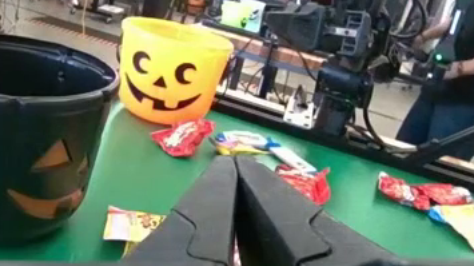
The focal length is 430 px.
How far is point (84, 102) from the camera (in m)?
0.302
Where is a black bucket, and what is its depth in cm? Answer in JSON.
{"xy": [0, 98], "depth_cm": 26.6}
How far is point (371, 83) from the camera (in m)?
0.703
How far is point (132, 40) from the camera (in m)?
0.622
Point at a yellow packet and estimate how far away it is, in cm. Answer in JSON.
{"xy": [471, 222], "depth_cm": 56.1}
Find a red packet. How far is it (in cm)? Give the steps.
Pixel: (178, 139)
Edges: (161, 147), (214, 128)
Size in pixels = √((214 − 161)² + (147 − 128)²) = 56 px
Actual size ≈ 7.7 cm
Depth = focal length × actual size ÷ size in pixels = 430 × 7.7 ÷ 56 = 59.1 cm
